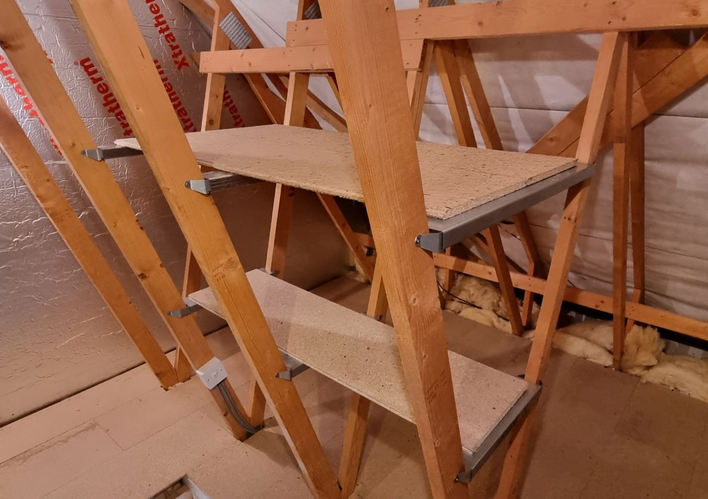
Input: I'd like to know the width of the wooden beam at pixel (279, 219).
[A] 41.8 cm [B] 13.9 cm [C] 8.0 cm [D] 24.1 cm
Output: C
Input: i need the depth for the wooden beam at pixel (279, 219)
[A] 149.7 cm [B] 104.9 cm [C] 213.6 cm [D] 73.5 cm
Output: C
